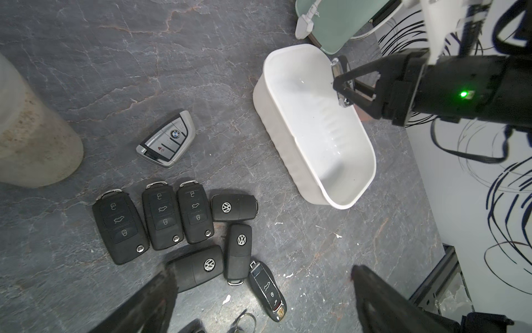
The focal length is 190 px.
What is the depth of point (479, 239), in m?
0.52
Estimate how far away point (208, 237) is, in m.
0.22
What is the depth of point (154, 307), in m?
0.08
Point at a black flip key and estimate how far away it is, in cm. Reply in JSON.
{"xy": [200, 266], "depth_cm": 21.1}
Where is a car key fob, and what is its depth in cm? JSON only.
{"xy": [117, 217], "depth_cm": 18.3}
